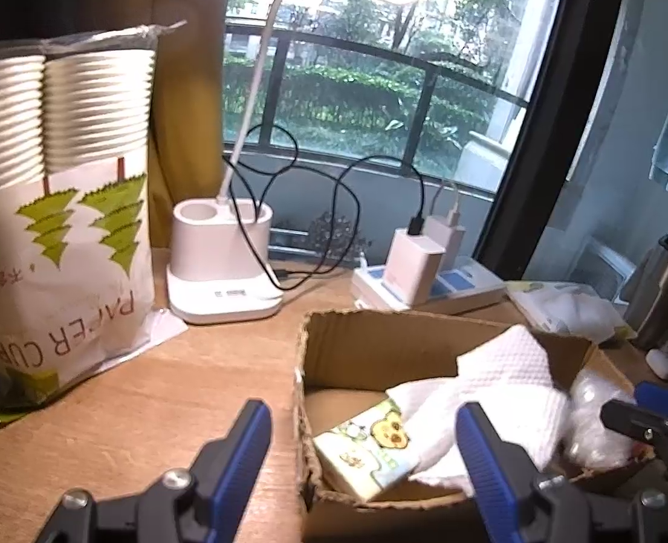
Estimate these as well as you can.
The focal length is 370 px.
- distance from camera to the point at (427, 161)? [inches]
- 20.8in
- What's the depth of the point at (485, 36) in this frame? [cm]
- 42.4cm
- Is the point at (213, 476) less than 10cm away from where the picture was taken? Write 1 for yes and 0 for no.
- 1
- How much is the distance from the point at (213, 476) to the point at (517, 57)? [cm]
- 59.6cm
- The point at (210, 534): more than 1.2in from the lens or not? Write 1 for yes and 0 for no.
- 1
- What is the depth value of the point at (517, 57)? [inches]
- 17.1in
